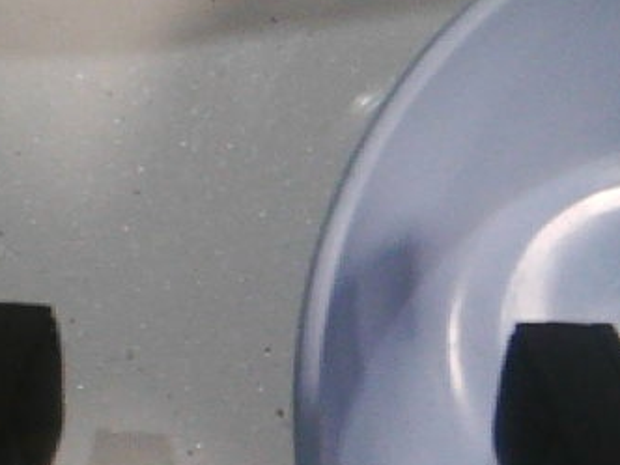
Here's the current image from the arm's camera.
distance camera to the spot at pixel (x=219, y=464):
16.9cm
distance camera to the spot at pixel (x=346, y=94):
16.9cm
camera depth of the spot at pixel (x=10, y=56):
16.4cm
